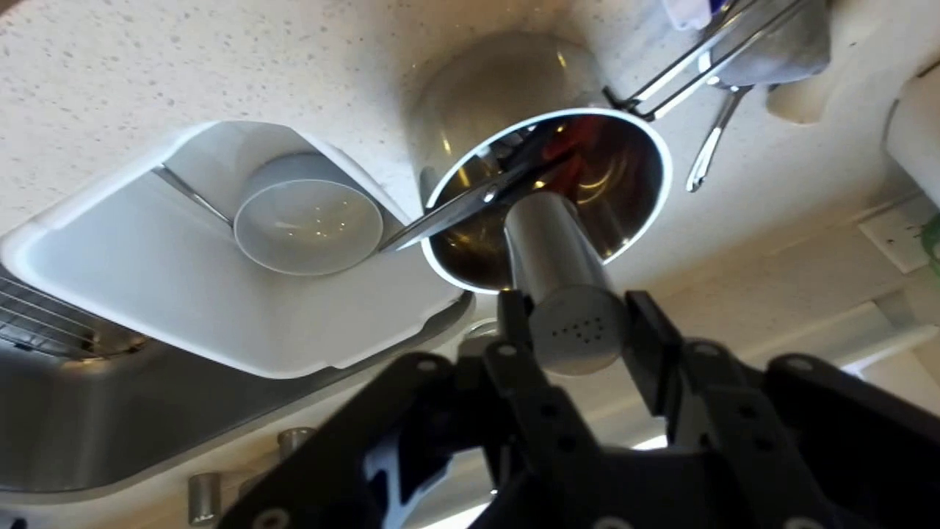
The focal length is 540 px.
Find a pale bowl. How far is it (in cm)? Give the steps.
Location: (309, 234)
Edges: (252, 176), (353, 265)
Size in the image = sqrt((353 - 252)^2 + (265 - 176)^2) = 135 px
Actual size ≈ 17.5 cm
Depth = focal length * actual size / size in the image = 540 * 17.5 / 135 = 70.0 cm
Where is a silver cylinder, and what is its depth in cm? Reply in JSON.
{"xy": [553, 239], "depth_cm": 17.9}
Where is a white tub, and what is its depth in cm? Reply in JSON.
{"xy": [169, 282], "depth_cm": 61.2}
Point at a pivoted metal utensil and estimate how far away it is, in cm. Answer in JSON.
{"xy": [459, 211], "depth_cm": 34.4}
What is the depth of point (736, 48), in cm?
38.0
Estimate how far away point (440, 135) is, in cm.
33.8
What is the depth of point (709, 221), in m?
0.617
